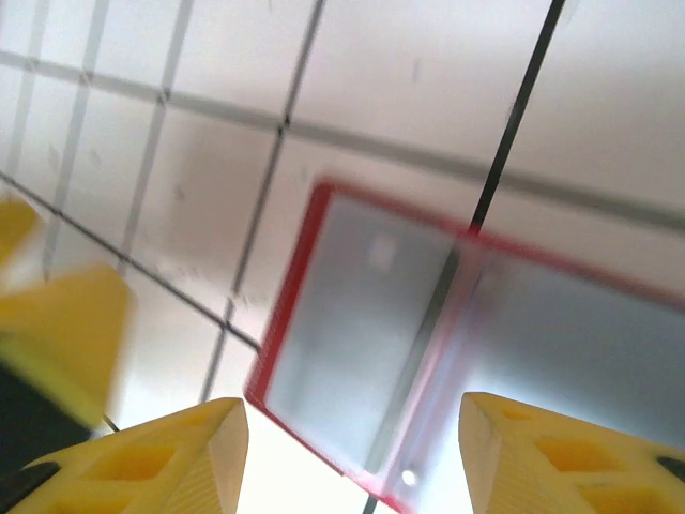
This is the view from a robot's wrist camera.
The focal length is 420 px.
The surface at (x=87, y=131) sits 296 millimeters from the camera.
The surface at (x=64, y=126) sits 315 millimeters from the camera.
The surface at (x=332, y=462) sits 171 millimeters from the camera.
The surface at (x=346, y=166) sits 175 millimeters from the camera.
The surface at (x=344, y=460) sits 169 millimeters from the camera.
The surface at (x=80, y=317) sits 98 millimeters from the camera.
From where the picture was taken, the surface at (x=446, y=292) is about 149 millimeters away.
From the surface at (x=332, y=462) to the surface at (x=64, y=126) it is 310 millimeters.
